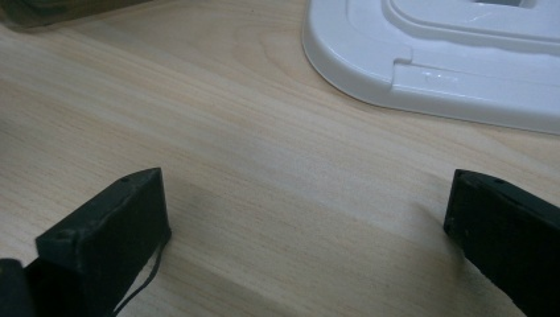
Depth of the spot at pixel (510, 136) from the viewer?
approx. 11.3 centimeters
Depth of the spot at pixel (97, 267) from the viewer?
approx. 5.5 centimeters
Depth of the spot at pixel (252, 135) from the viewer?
approx. 11.3 centimeters
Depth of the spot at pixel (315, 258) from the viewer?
approx. 9.2 centimeters
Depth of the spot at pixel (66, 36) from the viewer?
approx. 13.9 centimeters
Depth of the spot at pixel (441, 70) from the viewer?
approx. 11.4 centimeters
